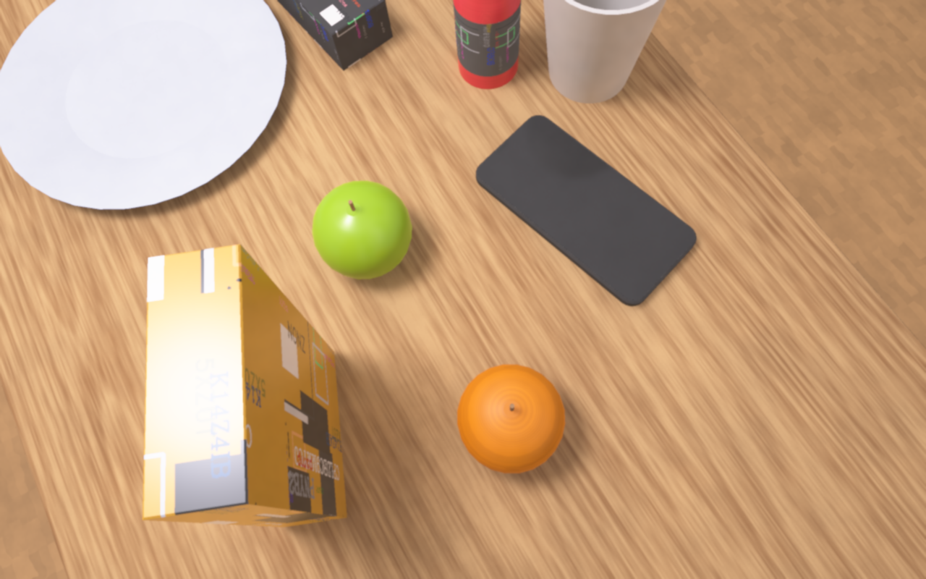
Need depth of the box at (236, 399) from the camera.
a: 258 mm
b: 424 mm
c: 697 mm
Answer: a
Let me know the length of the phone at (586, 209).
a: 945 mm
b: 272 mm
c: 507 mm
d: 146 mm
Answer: d
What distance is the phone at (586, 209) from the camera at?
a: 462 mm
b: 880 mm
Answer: a
